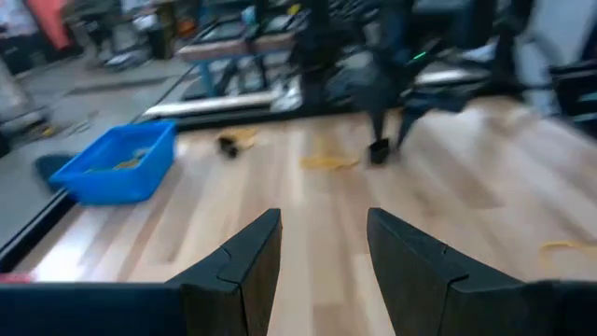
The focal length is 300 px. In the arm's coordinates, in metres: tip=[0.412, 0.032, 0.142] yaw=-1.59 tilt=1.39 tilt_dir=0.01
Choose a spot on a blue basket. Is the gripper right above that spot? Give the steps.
Blue basket: pixel (100, 183)
Spot straight below the gripper: below the image
Gap right in the image ≈ -0.281 m
Gap up in the image ≈ 0.233 m
Image right, in the arm's axes = (cos(yaw), sin(yaw)) = (cos(-1.59), sin(-1.59)) = (-0.019, -1.000)
Image up, in the arm's axes = (-sin(yaw), cos(yaw)) = (1.000, -0.019)
Move = gap right × image right + gap up × image up = -0.281 × (-0.019, -1.000) + 0.233 × (1.000, -0.019) = (0.238, 0.277) m
Target = tip + move = (0.412, 0.032) + (0.238, 0.277) = (0.650, 0.309) m
Distance to move = √(0.238² + 0.277²) = 0.365 m
Lined up (within 0.02 m)? 0.365 ≥ 0.02, so no
